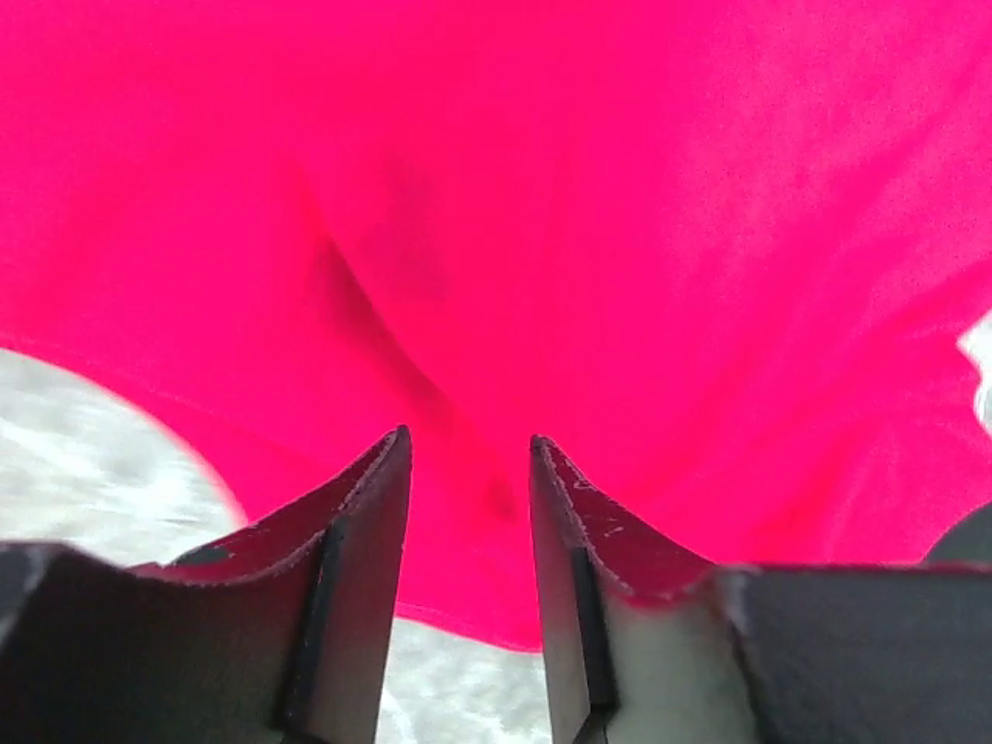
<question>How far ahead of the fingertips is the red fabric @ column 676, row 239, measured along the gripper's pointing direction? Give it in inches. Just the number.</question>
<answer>4.0</answer>
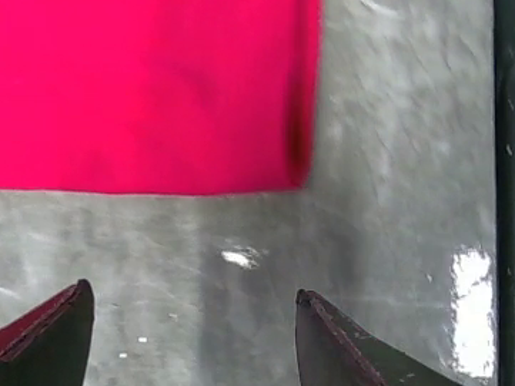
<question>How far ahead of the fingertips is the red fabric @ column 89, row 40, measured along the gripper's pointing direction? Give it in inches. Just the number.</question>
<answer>4.6</answer>
